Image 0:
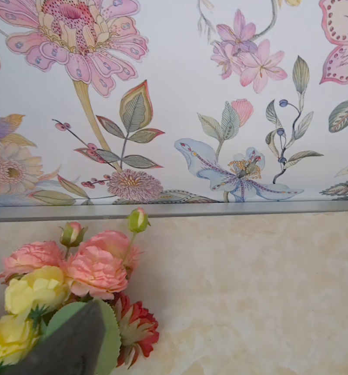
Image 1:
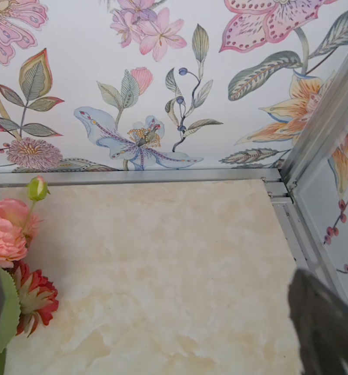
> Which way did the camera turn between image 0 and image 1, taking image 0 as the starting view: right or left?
right
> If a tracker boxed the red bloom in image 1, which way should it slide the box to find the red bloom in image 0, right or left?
right
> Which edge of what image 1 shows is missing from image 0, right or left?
right
